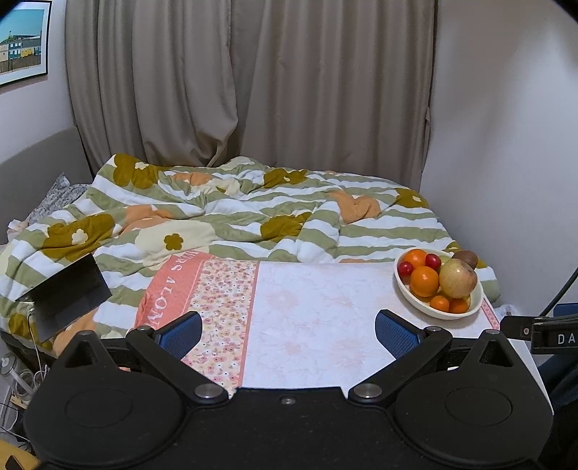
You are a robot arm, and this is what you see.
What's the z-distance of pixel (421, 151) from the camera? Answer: 136 cm
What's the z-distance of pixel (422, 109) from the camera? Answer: 123 cm
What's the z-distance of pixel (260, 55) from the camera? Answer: 112 cm
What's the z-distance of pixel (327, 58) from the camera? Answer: 115 cm
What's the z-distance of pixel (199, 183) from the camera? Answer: 115 cm
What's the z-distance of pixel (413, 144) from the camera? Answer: 139 cm
